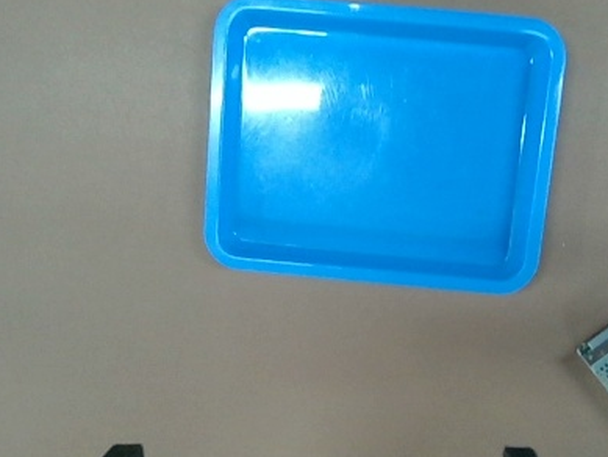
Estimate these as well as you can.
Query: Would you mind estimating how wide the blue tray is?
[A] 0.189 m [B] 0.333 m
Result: [B]
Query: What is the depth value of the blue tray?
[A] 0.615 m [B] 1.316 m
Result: [A]
